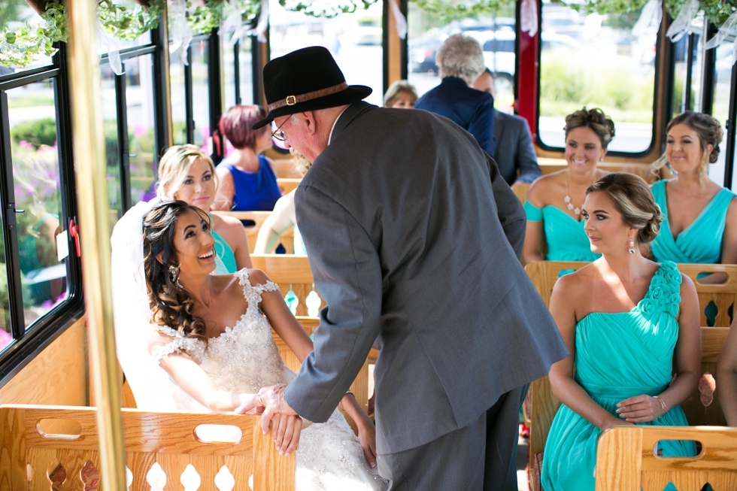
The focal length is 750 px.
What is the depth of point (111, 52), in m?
3.016
